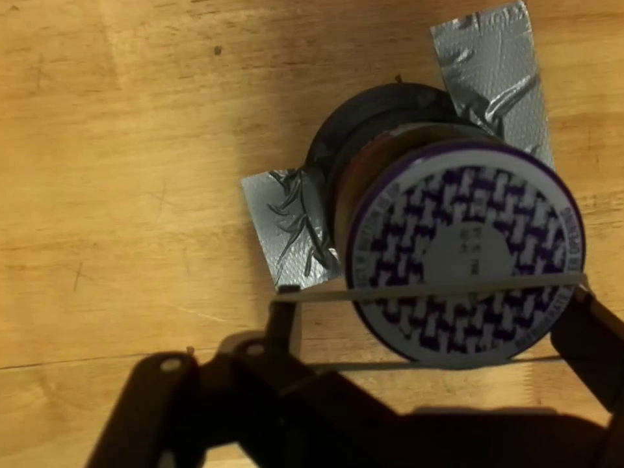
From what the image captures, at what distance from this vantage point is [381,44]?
238 mm

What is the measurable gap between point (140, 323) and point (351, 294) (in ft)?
0.622

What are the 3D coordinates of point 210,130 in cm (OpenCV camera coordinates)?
(-5.3, -5.4, 25.3)

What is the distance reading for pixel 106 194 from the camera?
0.868 feet

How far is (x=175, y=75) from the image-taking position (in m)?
0.247

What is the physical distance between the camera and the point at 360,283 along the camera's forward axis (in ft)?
0.440

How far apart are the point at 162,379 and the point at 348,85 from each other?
0.184 metres

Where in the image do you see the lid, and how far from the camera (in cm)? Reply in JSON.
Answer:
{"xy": [467, 249], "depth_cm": 12.9}

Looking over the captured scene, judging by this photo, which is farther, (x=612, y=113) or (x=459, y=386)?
(x=459, y=386)

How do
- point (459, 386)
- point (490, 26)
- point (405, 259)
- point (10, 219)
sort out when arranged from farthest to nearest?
1. point (459, 386)
2. point (10, 219)
3. point (490, 26)
4. point (405, 259)

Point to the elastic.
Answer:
(324, 296)

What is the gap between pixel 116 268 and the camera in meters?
0.275

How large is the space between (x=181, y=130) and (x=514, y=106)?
0.570ft

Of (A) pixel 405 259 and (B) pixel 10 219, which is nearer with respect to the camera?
(A) pixel 405 259

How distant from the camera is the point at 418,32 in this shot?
0.236 m

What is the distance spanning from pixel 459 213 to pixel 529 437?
0.059 metres

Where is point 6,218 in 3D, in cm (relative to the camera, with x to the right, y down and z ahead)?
(-16.6, -0.9, 27.0)

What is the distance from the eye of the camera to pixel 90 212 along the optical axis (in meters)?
0.268

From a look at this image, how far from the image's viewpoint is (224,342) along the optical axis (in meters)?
0.285
